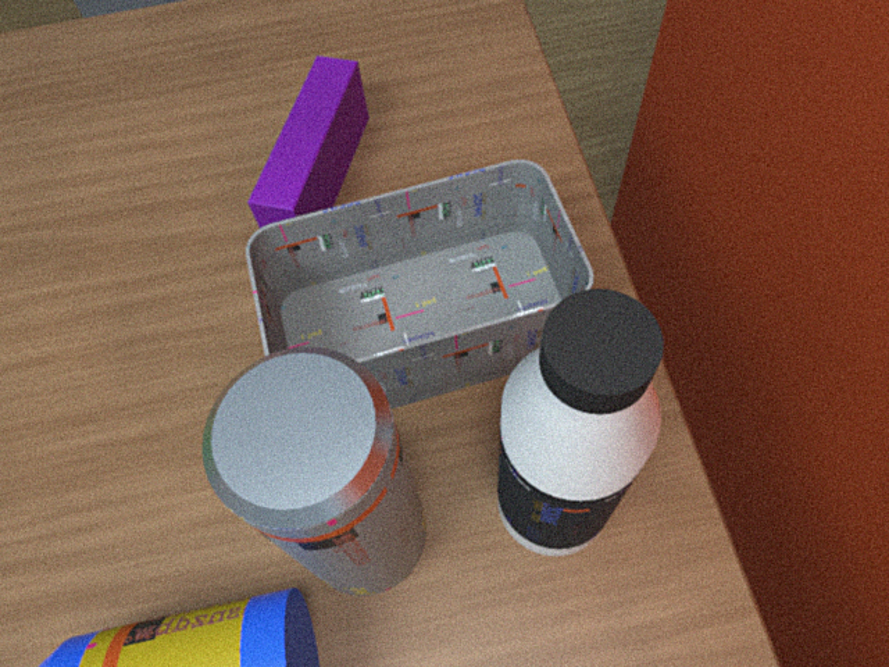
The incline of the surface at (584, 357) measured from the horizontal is 0 deg.
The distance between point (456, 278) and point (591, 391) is 0.20 metres.
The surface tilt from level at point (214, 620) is 45 deg.
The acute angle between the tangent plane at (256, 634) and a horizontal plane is 23 deg.
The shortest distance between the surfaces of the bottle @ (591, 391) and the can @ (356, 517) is 0.03 metres.
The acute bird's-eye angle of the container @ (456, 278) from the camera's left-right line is 16 deg.
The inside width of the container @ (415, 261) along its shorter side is 0.08 metres.
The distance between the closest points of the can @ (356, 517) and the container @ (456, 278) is 0.03 metres.
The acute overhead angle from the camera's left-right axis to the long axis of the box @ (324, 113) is 76 deg.
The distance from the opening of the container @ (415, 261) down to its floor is 0.05 metres.
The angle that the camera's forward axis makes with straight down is 28 deg.
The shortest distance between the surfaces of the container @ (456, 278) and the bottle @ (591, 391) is 0.04 metres.
